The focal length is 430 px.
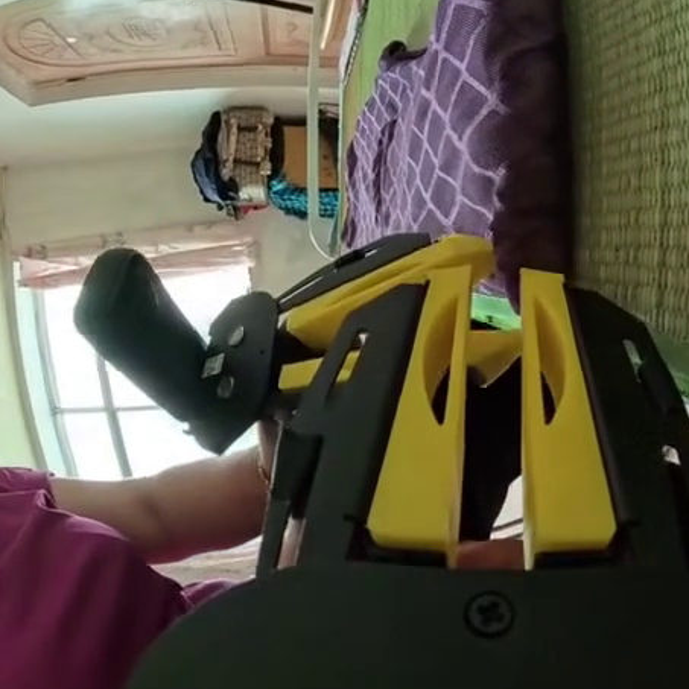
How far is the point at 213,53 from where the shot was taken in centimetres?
305.9

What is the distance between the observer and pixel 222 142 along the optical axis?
382.4cm

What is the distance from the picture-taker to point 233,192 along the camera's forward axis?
4.053 metres

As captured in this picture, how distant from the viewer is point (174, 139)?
15.509ft

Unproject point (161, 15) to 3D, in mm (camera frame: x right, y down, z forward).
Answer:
(-1473, -2126, 2389)

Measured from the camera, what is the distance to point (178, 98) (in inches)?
141.70

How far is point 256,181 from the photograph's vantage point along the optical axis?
4008mm

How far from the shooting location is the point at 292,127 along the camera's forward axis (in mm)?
4102

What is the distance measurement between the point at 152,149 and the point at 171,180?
46.1 cm

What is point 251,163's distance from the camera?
12.888 ft

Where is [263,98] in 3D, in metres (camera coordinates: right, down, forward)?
(-0.906, -2.260, 3.715)

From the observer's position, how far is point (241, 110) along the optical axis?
3.826 meters

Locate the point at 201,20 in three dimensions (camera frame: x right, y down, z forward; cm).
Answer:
(-120.5, -216.6, 250.0)
